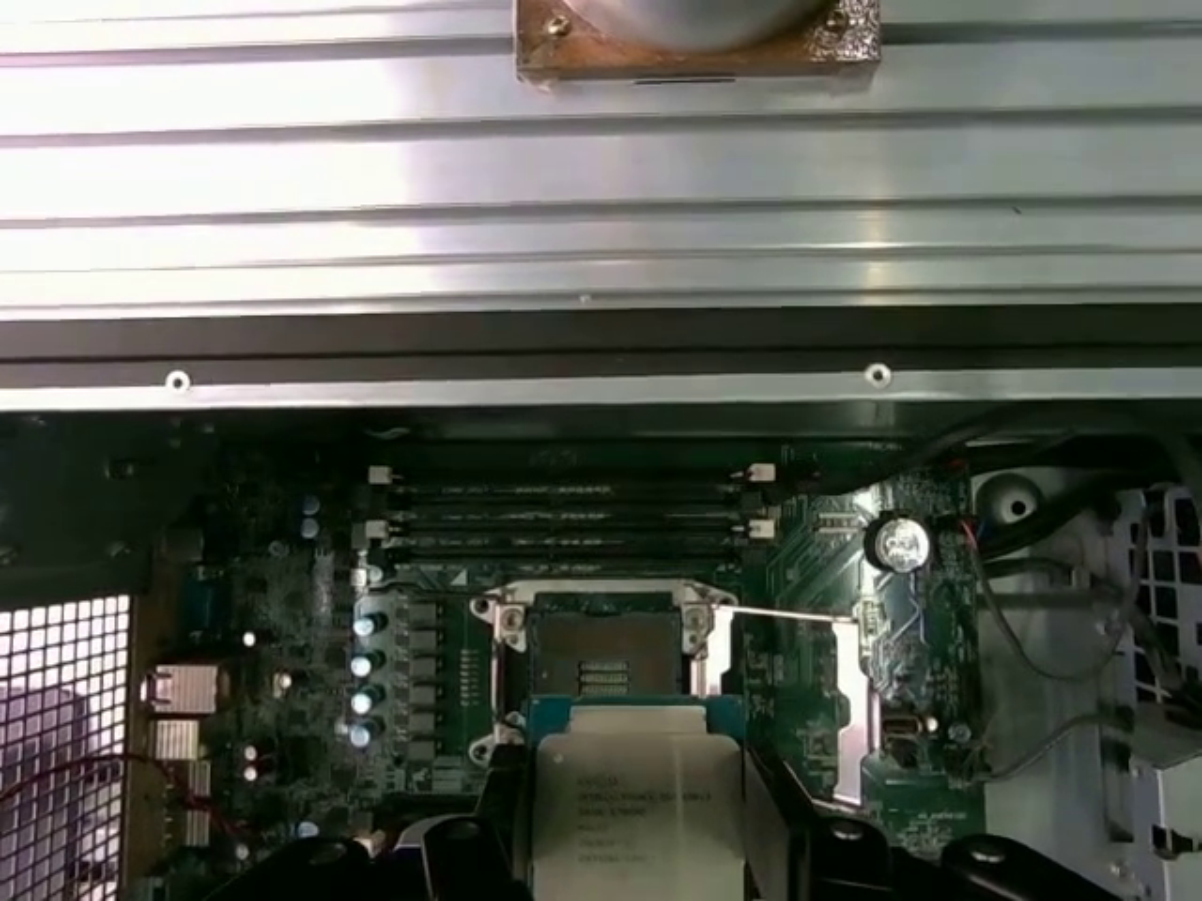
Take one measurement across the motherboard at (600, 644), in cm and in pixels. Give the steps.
Actual size ≈ 30.5 cm
Edge pixels: (163, 659), (973, 633)
Size in pixels = sqrt((973 - 163)^2 + (659 - 633)^2) = 810 px
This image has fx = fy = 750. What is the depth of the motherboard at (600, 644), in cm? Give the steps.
Distance from the camera = focal length * actual size / size in pixels = 750 * 30.5 / 810 = 28.2 cm
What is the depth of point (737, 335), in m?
0.14
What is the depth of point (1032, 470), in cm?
30.4
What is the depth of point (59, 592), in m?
0.23
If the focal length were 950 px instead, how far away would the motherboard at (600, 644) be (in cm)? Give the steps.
Distance from the camera = focal length * actual size / size in pixels = 950 * 30.5 / 810 = 35.8 cm
